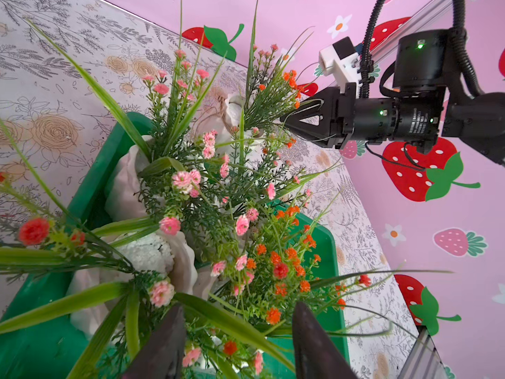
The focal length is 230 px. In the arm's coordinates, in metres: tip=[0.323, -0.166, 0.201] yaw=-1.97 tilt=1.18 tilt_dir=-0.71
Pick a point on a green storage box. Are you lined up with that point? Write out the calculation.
Green storage box: pixel (39, 351)
Going straight down, the gripper lands at: (122, 333)
Gap right in the picture: about -0.060 m
Gap up in the picture: about -0.013 m
Picture right, in the arm's axes = (cos(yaw), sin(yaw)) = (cos(-1.97), sin(-1.97)) = (-0.389, -0.921)
Picture up, in the arm's axes = (-sin(yaw), cos(yaw)) = (0.921, -0.389)
Move = gap right * picture right + gap up * picture up = -0.060 * (-0.389, -0.921) + (-0.013) * (0.921, -0.389) = (0.011, 0.060) m
Target = tip + move = (0.323, -0.166) + (0.011, 0.060) = (0.334, -0.106) m
Distance to move = sqrt(0.011^2 + 0.060^2) = 0.061 m
Lined up (within 0.02 m)? 0.061 >= 0.02, so no
